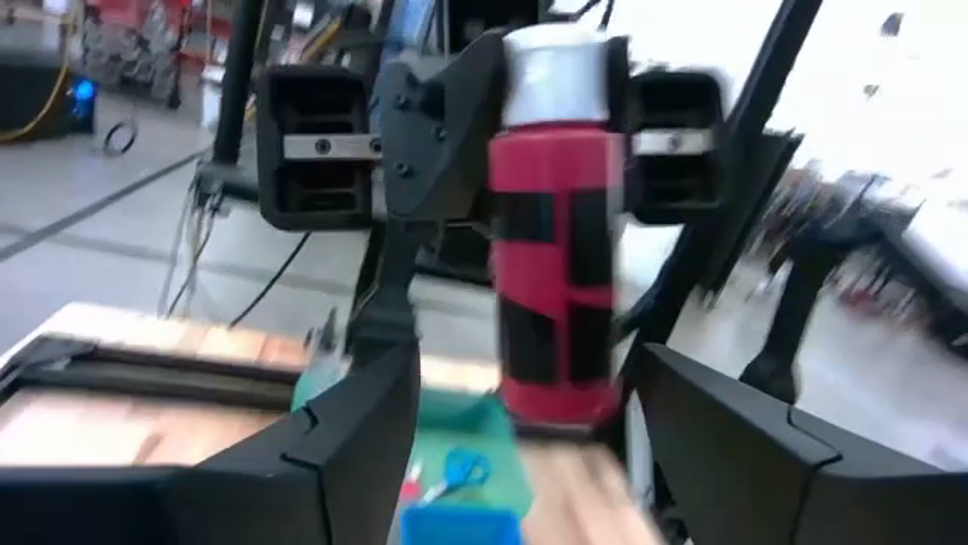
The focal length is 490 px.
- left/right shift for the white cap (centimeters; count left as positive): -0.6
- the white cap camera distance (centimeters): 11.5
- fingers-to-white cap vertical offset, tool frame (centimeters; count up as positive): 6.6
